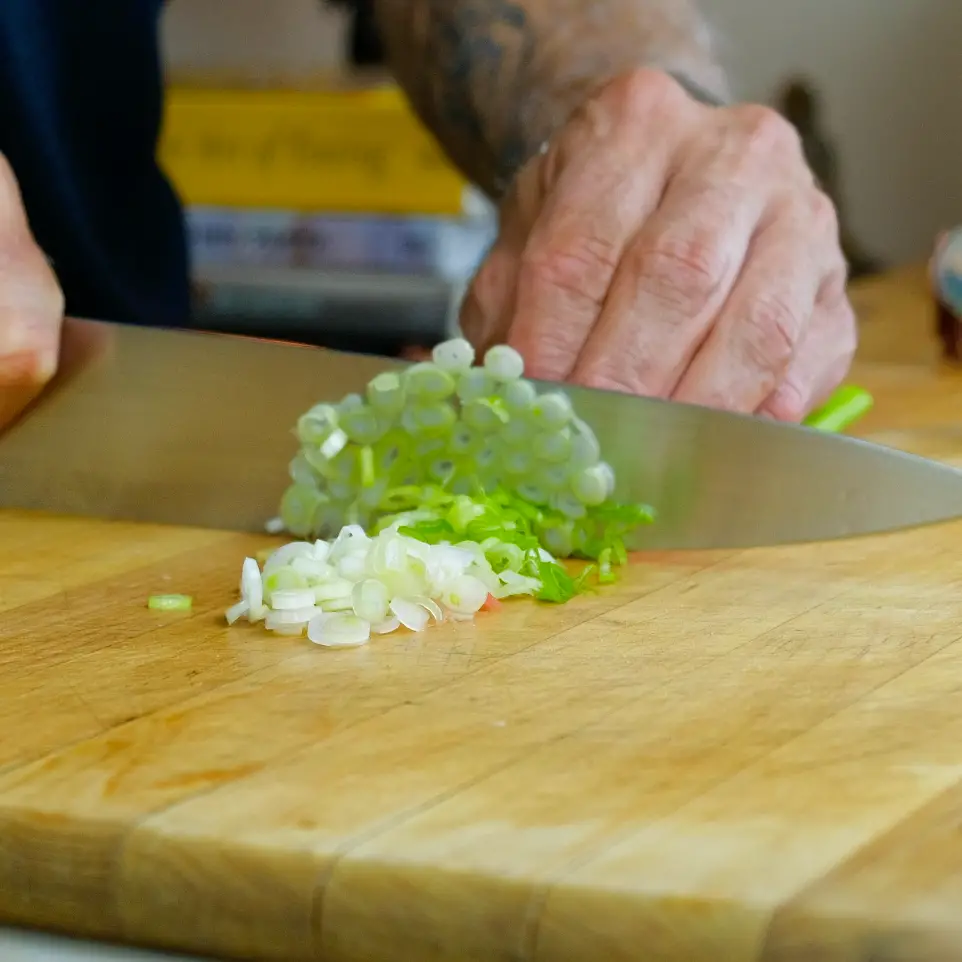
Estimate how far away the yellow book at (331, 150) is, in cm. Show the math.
Edges: (159, 154), (451, 164)
Real size ≈ 11.5 cm
Size in the image = √((451 - 159)² + (164 - 154)²) = 292 px
Focal length ≈ 4430 px
Distance from the camera = focal length · real size / size in the image = 4430 · 11.5 / 292 = 174.5 cm
